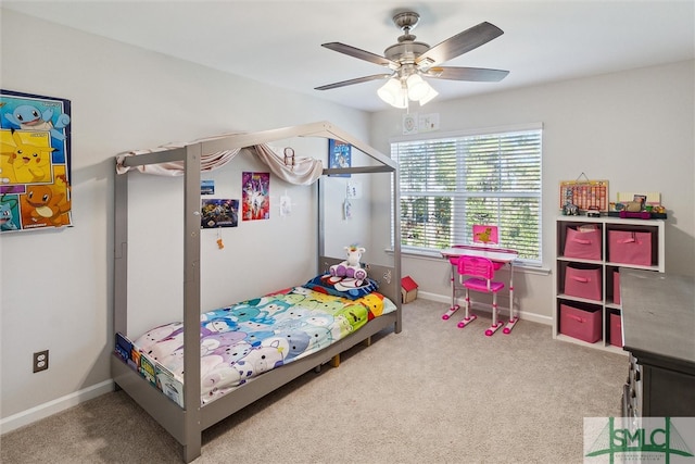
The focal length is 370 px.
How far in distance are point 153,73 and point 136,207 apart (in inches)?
39.3

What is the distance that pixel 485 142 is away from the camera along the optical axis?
13.6ft

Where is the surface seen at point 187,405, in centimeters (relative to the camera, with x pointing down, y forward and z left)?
(91, 195, 84)

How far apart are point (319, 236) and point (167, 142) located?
73.5 inches

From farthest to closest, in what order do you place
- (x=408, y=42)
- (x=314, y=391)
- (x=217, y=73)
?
1. (x=217, y=73)
2. (x=314, y=391)
3. (x=408, y=42)

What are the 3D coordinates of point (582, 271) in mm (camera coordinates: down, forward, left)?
(351, 3338, -2114)

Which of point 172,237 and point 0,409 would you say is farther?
point 172,237

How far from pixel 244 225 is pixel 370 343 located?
1600 mm

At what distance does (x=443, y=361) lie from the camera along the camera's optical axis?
3059 millimetres

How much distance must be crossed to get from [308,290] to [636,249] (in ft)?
9.48

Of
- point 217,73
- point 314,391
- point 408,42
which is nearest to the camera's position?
point 408,42

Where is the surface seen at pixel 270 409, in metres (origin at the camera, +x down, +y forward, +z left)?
(1.16, 2.43, 0.50)

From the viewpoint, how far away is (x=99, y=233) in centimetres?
252

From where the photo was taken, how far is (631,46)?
8.93ft

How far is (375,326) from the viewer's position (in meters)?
3.37

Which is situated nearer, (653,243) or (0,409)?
(0,409)

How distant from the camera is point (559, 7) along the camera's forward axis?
2.13 meters

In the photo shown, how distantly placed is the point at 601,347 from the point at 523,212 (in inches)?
57.6

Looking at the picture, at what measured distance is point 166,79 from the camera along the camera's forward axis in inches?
111

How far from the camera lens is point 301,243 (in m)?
4.04

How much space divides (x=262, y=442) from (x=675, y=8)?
342cm

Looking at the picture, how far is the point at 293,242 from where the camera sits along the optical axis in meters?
3.95

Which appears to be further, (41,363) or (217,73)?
(217,73)
